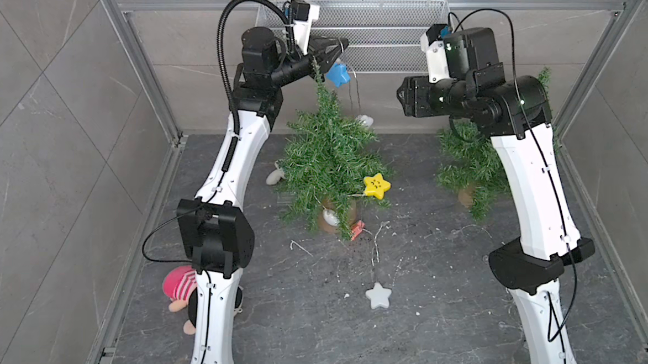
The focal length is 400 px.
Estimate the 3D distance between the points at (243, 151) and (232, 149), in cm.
1.8
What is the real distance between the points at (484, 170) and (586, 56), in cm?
50.4
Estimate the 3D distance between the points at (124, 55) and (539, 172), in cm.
98.9
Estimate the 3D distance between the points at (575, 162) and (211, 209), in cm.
109.5
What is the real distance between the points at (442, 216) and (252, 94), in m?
0.594
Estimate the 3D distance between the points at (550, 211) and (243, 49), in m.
0.532
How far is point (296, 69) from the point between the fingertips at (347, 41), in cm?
13.4
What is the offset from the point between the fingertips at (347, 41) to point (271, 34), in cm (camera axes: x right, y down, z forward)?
-13.0, 2.8, -12.8
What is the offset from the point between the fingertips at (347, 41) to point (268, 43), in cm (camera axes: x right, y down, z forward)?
-13.2, 4.7, -13.8
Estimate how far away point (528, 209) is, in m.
0.544
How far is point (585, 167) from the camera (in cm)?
121.0
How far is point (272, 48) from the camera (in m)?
0.697
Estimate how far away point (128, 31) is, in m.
0.972
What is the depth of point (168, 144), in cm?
126.1
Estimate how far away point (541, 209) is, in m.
0.529
